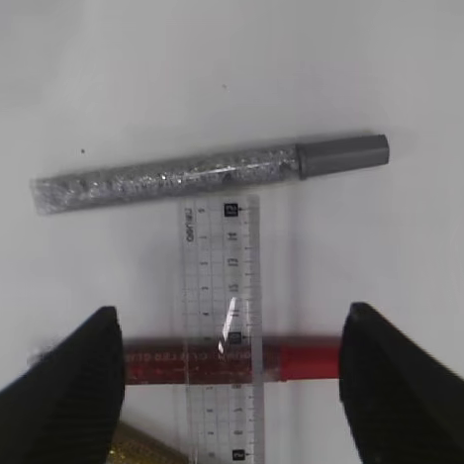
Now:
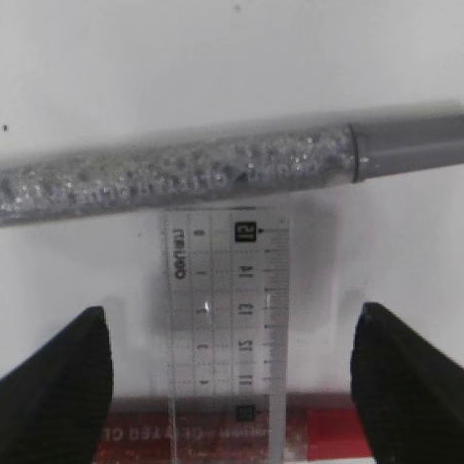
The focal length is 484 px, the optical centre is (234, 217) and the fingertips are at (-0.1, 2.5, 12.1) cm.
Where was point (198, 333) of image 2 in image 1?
[201, 278]
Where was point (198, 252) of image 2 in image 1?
[201, 223]
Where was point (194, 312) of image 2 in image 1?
[199, 263]
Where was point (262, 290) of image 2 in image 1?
[243, 249]
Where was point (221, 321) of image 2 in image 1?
[216, 270]
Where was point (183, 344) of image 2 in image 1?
[192, 286]
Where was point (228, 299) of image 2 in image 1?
[221, 255]
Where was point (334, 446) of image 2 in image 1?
[299, 369]
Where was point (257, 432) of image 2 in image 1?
[244, 354]
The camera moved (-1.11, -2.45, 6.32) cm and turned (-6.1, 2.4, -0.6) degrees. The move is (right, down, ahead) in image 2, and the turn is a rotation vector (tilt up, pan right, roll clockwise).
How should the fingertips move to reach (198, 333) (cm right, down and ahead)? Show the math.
Same point in image 1: (201, 278)
Lens distortion: small
Corrected for the turn = (201, 278) rotated by (6.1, -2.4, 0.6) degrees = (181, 226)
Shift in y = 226 − 333 = -107 px
Pixels from centre = 226 − 217 = 9 px
Depth = (focal length × move down − pixels from centre × move ahead) / shift = (484 × (-2.45) − 9 × 6.32) / (-107) = (-1185.8 − 56.88) / (-107) = -1242.68 / (-107) = 11.6 cm
Right of the camera = (x − centre x) × depth / focal length = (198 − 234) × 11.6 / 484 = -0.9 cm
Down from the camera = (y − centre y) × depth / focal length = (333 − 217) × 11.6 / 484 = 2.8 cm
Offset = (right, down, depth) − fingertips = (-0.9, 2.8, 11.6) − (-0.1, 2.5, 12.1) = (-0.8, 0.3, -0.5) cm
Would the fingertips close on that exact spot? yes
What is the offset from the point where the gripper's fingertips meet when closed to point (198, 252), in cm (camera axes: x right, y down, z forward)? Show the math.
Same point in image 1: (201, 223)
Lens distortion: small
Corrected for the turn = (201, 223) rotated by (6.1, -2.4, 0.6) degrees = (181, 171)
Shift in y = 171 − 252 = -81 px
Pixels from centre = 171 − 217 = -46 px
Depth = (focal length × move down − pixels from centre × move ahead) / shift = (484 × (-2.45) − (-46) × 6.32) / (-81) = (-1185.8 − (-290.72)) / (-81) = -895.08 / (-81) = 11.1 cm
Right of the camera = (x − centre x) × depth / focal length = (198 − 234) × 11.1 / 484 = -0.8 cm
Down from the camera = (y − centre y) × depth / focal length = (252 − 217) × 11.1 / 484 = 0.8 cm
Offset = (right, down, depth) − fingertips = (-0.8, 0.8, 11.1) − (-0.1, 2.5, 12.1) = (-0.7, -1.7, -1.0) cm
Would the fingertips close on that exact spot? no
